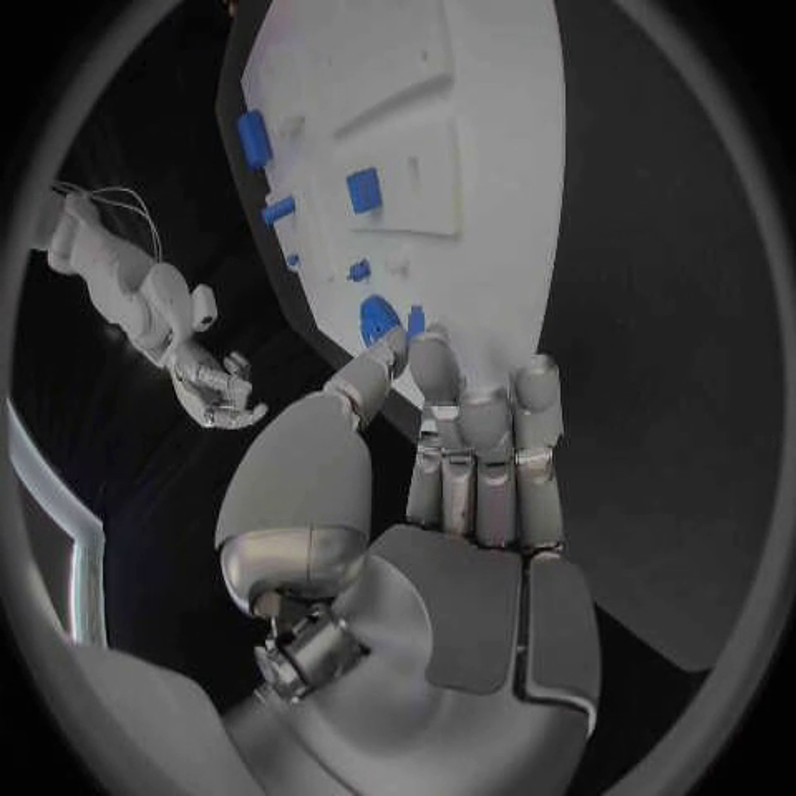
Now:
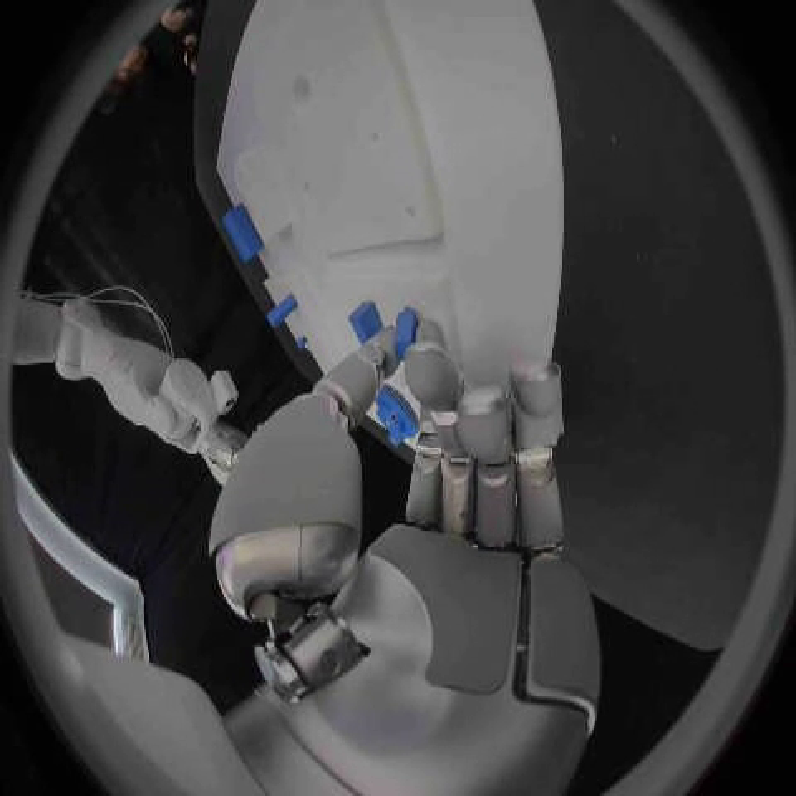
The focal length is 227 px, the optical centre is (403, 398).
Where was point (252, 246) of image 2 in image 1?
[260, 153]
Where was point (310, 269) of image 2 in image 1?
[316, 165]
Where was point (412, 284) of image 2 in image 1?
[423, 147]
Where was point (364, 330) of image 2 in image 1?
[362, 200]
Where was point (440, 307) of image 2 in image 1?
[451, 172]
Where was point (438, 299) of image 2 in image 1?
[450, 162]
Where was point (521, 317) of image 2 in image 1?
[541, 185]
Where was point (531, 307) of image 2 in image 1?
[553, 173]
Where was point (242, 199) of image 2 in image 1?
[260, 105]
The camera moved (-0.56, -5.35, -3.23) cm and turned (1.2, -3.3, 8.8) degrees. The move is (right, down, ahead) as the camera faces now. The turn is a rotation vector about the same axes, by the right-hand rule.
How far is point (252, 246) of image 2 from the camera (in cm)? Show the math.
Match in image 1: (260, 153)
Lens distortion: too large to triangulate
Depth by eye ≈ 22.4 cm
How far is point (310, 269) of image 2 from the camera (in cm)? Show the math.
Match in image 1: (316, 165)
Lens distortion: too large to triangulate
Depth by eye ≈ 19.8 cm
